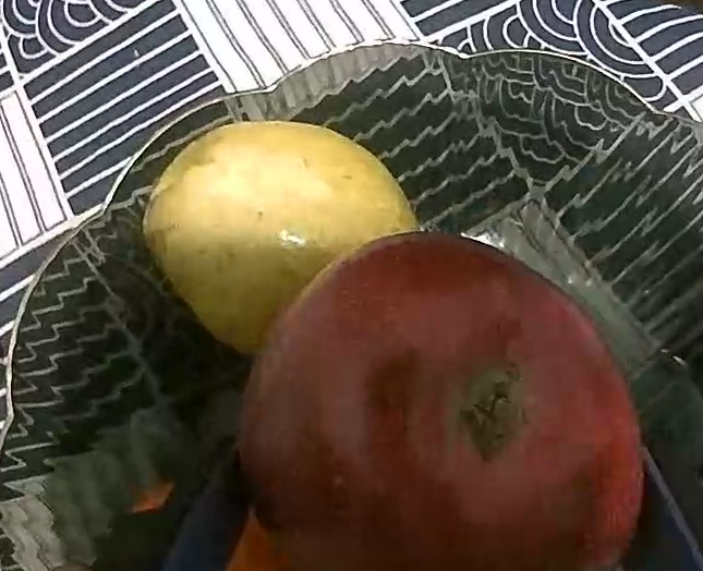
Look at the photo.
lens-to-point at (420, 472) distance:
0.09 m
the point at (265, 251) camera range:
0.15 m
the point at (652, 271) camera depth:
0.21 m
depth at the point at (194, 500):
0.09 m
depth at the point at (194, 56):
0.24 m
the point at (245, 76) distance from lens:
0.24 m
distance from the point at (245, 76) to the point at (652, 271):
0.16 m
